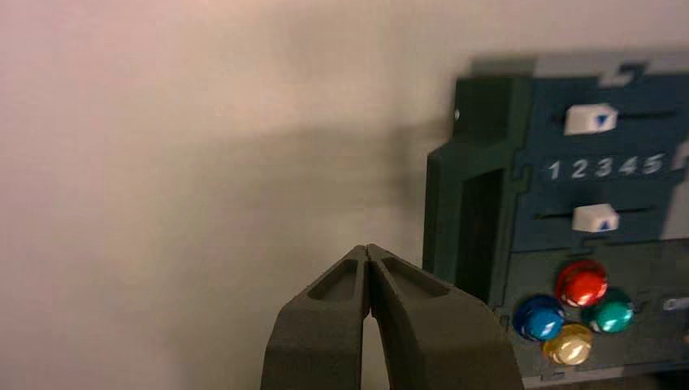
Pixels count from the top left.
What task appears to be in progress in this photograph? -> A gripper appears to be positioned near a control panel, possibly in order to operate one of its controls.
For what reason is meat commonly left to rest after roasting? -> Resting allows the juices to redistribute, so that less liquid is lost when the meat is carved.
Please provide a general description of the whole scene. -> A dark gripper extends upwards from the bottom of the view against a pale, plain surface. On the right is a dark panel assembly with two sliding controls, a row of numerals and a cluster of shiny, rounded buttons. The image is somewhat blurry and dimly lit.
Tell me: the buttons near (582, 283) or the point at (118, 275), which is nearer the camera? -> buttons near (582, 283)
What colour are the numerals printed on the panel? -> White.
